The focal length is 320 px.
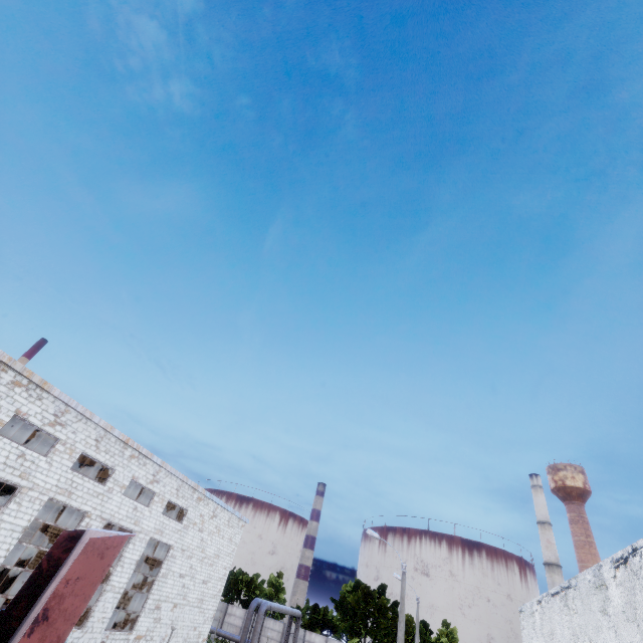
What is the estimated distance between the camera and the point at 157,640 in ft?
79.0

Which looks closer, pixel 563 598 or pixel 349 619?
pixel 563 598

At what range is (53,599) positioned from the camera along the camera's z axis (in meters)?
3.16

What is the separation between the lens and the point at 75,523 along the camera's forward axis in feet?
65.1

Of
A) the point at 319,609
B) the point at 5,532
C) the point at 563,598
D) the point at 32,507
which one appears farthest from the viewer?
the point at 319,609

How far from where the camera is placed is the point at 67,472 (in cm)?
1839

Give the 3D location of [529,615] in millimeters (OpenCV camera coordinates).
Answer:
(8536, 12033, 13164)

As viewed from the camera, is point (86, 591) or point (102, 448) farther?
point (102, 448)

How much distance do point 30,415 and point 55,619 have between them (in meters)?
18.7

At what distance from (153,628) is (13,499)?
16.1 m

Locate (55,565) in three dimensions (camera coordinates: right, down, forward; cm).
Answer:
(-437, 401, 529)

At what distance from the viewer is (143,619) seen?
22953 millimetres

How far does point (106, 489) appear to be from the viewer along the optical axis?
20.6 meters

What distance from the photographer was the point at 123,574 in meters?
21.5

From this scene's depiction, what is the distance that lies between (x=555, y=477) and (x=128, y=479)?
86393 millimetres

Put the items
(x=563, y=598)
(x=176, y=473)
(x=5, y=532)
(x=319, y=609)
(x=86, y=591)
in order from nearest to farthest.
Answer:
(x=86, y=591) → (x=563, y=598) → (x=5, y=532) → (x=176, y=473) → (x=319, y=609)

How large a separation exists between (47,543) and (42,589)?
3313 centimetres

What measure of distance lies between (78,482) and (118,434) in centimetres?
313

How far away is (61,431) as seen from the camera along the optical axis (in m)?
18.1

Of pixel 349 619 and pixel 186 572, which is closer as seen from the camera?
pixel 186 572

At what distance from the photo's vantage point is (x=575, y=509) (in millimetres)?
68000

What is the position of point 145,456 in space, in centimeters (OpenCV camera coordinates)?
(-1274, 977, 2323)

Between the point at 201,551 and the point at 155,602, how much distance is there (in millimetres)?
5018
